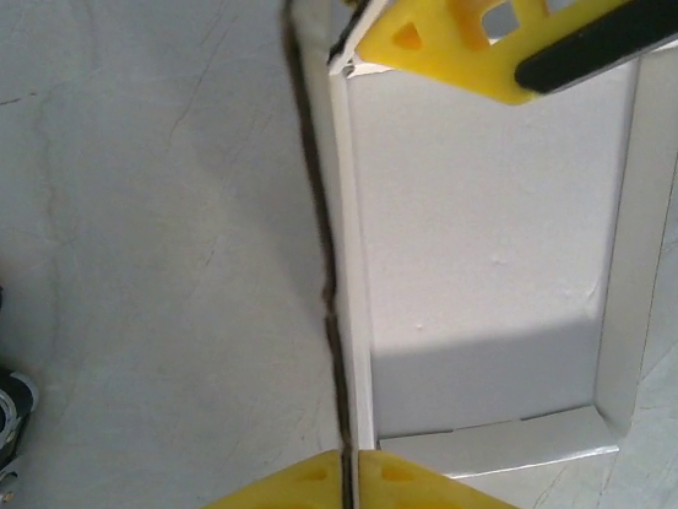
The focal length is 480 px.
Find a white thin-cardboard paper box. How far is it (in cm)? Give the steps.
Location: (497, 227)
Edges: (332, 227), (654, 268)
Size in the image = sqrt((654 - 332)**2 + (268 - 227)**2) = 325 px
Physical size ~ 16.4 cm
Distance from the camera = focal length * physical size / size in the image = 480 * 16.4 / 325 = 24.2 cm
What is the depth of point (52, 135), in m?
0.227
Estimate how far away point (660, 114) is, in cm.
20.8
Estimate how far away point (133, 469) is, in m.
0.262
